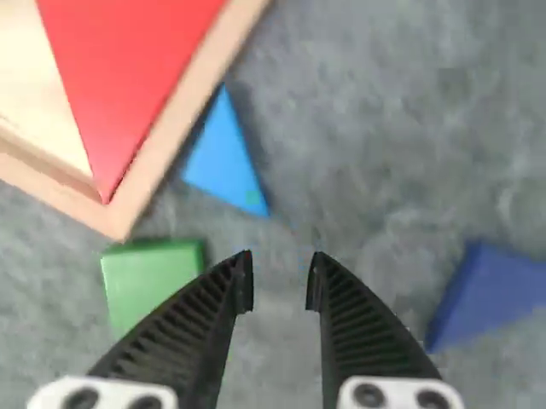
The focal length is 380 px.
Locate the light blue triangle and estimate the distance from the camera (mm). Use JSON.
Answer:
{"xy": [223, 159], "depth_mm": 133}

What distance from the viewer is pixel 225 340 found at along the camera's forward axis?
10.6 cm

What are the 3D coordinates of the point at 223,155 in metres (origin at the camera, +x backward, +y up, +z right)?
(-0.133, 0.017, -0.020)

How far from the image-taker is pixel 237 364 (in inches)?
6.31

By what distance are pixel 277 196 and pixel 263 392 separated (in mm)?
85

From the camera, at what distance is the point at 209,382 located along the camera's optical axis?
0.293ft

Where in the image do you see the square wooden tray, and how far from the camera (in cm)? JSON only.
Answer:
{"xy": [184, 120], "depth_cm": 12.8}

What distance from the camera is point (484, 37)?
0.14 metres

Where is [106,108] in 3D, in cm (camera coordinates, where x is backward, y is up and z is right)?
(-12.5, 3.1, -5.7)

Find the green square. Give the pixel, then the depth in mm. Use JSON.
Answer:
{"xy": [150, 273], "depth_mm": 144}

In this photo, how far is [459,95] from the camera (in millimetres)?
141

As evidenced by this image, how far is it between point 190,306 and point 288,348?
0.07 m

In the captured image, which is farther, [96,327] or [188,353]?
[96,327]

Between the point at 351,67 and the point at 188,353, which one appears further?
the point at 351,67

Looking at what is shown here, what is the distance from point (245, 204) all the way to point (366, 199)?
0.154 ft

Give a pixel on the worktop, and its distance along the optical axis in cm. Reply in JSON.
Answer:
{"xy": [401, 102], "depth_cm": 14.1}

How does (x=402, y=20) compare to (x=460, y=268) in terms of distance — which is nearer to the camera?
(x=402, y=20)

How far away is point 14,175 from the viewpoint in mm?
131

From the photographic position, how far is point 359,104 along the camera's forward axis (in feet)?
0.46

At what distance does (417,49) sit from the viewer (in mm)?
137

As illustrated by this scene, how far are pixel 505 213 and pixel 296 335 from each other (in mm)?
97

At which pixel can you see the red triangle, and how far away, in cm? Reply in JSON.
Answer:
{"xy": [119, 60], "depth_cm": 12.2}
